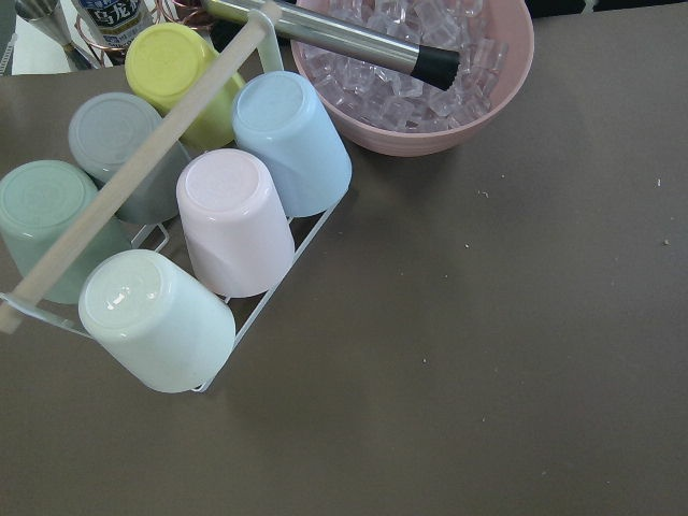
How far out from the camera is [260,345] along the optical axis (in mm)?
428

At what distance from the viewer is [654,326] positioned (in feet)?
1.410

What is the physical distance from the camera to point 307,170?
33.7cm

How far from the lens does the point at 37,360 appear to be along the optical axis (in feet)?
1.397

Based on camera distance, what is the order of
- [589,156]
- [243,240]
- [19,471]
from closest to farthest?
[243,240] → [19,471] → [589,156]

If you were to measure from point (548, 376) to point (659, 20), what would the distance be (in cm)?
40.2

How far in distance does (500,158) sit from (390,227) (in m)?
0.128

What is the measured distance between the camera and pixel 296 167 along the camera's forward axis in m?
0.330

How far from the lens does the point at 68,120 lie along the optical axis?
0.496 metres

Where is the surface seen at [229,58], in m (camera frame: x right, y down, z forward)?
(-0.071, -0.126, 0.311)

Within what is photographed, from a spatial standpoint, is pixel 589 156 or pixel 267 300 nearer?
pixel 267 300

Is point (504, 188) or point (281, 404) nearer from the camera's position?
point (281, 404)

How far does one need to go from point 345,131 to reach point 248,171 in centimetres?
15.0

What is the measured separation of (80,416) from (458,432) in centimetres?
31.1

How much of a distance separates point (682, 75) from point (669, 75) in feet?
0.044

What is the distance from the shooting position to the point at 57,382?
0.420 metres

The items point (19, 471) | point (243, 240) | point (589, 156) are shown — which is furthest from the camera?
point (589, 156)

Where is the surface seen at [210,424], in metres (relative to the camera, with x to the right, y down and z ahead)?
(-0.110, 0.134, 0.409)

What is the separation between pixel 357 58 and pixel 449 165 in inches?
5.22

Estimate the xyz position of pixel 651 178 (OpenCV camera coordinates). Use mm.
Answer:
(291, -78, 471)

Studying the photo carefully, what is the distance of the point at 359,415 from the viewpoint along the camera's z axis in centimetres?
41.0

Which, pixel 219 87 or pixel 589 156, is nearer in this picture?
pixel 219 87

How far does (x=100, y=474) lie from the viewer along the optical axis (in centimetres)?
39.9
